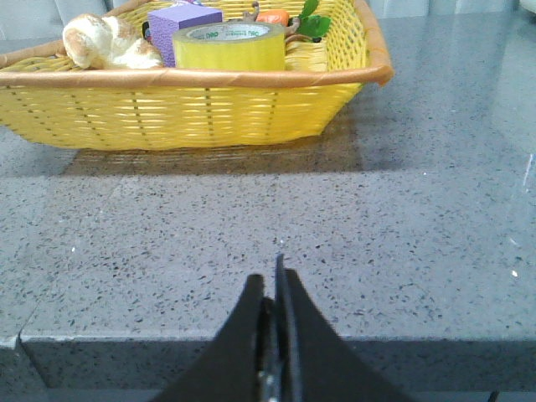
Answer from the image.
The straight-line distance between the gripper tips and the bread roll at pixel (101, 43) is 35.9 cm.
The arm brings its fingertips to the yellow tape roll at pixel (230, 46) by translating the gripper 3.5 cm to the left, 6.3 cm up and 28.3 cm forward.
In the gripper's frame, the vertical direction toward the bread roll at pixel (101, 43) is up.
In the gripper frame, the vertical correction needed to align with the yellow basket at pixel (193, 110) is 2.7 cm up.
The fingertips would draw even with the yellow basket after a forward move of 16.5 cm.
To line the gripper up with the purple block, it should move 10.0 cm to the left and 8.1 cm up.
